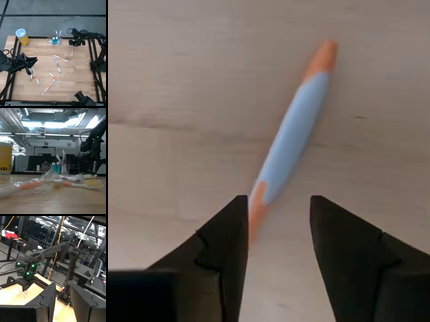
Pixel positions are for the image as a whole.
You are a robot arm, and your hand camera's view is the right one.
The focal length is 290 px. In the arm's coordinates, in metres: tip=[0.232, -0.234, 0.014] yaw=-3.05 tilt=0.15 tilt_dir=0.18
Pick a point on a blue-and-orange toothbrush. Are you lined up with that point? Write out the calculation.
Blue-and-orange toothbrush: at (293, 125)
Spot straight below the gripper: (286, 178)
Gap right in the picture ≈ 0.001 m
Gap up in the picture ≈ 0.025 m
Picture right, in the arm's axes = (cos(yaw), sin(yaw)) = (cos(-3.05), sin(-3.05)) = (-0.996, -0.091)
Picture up, in the arm's axes = (-sin(yaw), cos(yaw)) = (0.091, -0.996)
Move = gap right · picture right + gap up · picture up = 0.001 · (-0.996, -0.091) + 0.025 · (0.091, -0.996) = (0.001, -0.025) m
Goal = tip + move = (0.232, -0.234) + (0.001, -0.025) = (0.233, -0.259) m
Distance to move = √(0.001² + (-0.025)²) = 0.025 m
Lined up (within 0.02 m)? 0.025 ≥ 0.02, so no
